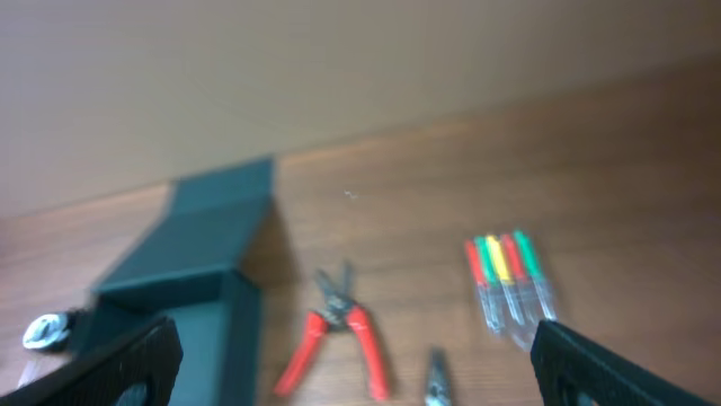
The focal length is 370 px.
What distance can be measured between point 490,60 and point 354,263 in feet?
1.066

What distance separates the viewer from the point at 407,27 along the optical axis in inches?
17.59

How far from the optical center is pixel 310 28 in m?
0.443

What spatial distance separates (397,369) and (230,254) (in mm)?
227

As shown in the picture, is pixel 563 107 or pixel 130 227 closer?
pixel 563 107

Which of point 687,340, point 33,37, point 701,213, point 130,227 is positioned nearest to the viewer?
point 687,340

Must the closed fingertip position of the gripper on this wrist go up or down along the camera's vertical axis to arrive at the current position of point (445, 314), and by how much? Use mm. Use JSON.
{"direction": "down", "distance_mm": 88}

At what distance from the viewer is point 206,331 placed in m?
0.457

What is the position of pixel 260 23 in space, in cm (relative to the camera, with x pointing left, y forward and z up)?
(11.5, 43.3, 21.3)

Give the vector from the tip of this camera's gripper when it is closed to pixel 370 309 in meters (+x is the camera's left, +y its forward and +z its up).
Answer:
(-0.015, 0.330, -0.090)

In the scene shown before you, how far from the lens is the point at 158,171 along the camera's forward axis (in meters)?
0.635

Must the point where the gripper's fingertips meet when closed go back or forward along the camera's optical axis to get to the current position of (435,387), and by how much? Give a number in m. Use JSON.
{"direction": "forward", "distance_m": 0.256}

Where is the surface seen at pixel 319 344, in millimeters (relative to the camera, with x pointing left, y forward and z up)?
(43, 416, -163)

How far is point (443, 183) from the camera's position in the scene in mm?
497

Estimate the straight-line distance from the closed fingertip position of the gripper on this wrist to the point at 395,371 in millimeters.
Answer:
321

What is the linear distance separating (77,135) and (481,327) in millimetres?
637

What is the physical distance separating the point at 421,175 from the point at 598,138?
0.765 ft

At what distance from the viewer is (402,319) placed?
1.339ft

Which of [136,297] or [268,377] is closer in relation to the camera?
[268,377]

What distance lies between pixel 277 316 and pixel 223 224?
0.500 feet

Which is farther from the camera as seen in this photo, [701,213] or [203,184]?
[203,184]

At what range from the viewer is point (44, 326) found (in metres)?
0.493

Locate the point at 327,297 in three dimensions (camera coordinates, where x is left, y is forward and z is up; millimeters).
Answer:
(36, 446, -116)

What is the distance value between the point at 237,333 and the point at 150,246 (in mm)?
215

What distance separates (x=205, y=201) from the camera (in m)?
0.595

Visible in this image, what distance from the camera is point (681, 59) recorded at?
0.498 metres

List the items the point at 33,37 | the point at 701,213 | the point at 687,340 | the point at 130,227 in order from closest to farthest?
the point at 687,340
the point at 701,213
the point at 33,37
the point at 130,227
